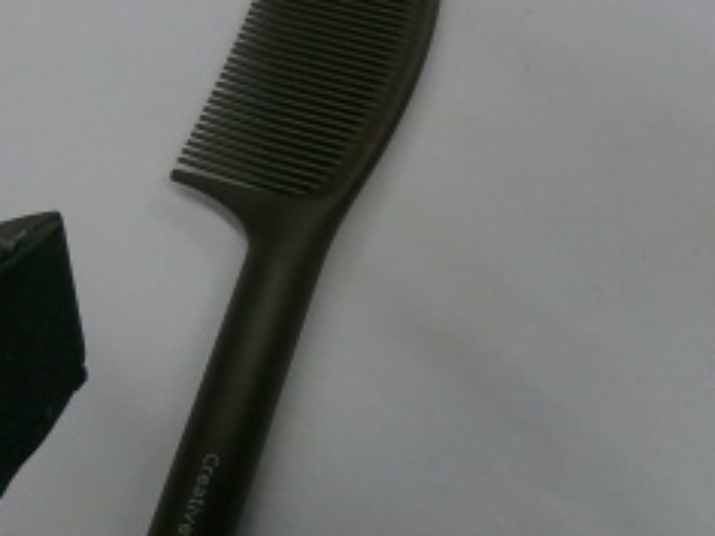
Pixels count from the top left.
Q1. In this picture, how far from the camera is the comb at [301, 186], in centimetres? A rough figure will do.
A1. 17cm.

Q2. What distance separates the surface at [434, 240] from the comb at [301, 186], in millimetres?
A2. 38mm.

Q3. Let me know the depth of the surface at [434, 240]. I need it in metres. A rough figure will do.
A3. 0.18m.

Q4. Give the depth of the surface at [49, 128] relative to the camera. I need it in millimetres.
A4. 177mm.

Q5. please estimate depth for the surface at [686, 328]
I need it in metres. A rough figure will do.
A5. 0.17m.

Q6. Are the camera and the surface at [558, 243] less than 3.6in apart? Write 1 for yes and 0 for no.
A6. 0

